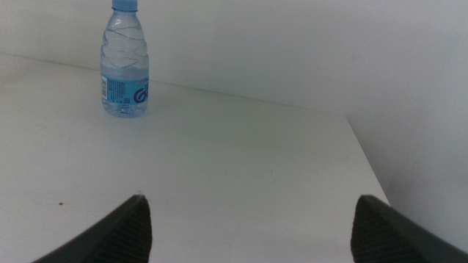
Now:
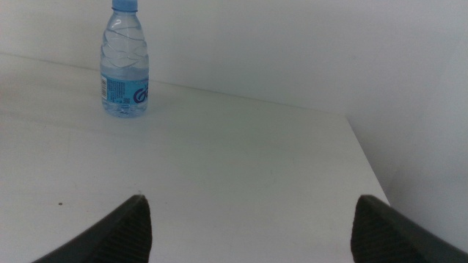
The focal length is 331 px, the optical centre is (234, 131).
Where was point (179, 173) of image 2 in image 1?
[179, 172]
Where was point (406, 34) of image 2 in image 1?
[406, 35]
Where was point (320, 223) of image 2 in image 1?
[321, 223]
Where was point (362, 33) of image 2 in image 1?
[362, 33]
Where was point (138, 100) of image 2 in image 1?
[138, 100]
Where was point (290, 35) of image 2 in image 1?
[290, 35]
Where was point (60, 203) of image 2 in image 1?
[60, 203]
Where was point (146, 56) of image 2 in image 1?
[146, 56]
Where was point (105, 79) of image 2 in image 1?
[105, 79]
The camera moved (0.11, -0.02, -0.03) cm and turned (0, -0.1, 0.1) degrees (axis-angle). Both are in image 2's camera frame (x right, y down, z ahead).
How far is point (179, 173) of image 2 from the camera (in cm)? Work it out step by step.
Match in image 1: (179, 172)
Lens distortion: small
With the camera's turn undone = (179, 172) rotated by (0, 0.1, -0.1) degrees = (180, 172)
Parallax in x = 180 - 179 = 1 px, too small to triangulate
Estimated depth ~ 40.8 cm
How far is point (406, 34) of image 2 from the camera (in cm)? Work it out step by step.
Match in image 1: (406, 35)
Lens distortion: small
With the camera's turn undone = (406, 35) rotated by (0, 0.1, -0.1) degrees = (407, 35)
Parallax in x = 407 - 406 = 1 px, too small to triangulate
Estimated depth ~ 58.6 cm
